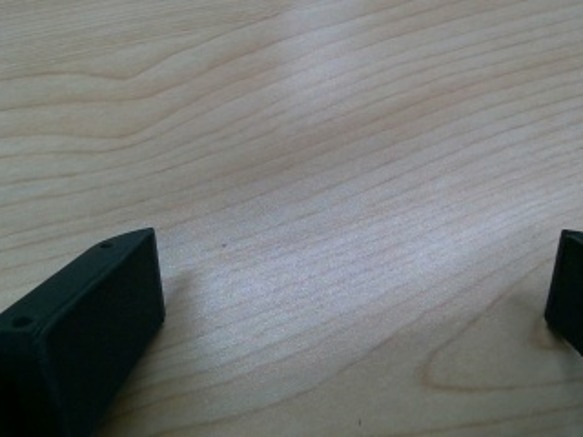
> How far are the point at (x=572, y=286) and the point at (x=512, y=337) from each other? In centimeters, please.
2.2 cm
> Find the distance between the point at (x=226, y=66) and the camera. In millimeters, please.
135 mm
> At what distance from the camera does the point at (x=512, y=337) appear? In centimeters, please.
9.0 cm
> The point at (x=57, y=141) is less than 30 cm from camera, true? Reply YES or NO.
YES
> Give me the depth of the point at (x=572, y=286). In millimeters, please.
73 mm
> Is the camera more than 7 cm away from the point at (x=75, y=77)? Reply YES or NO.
YES
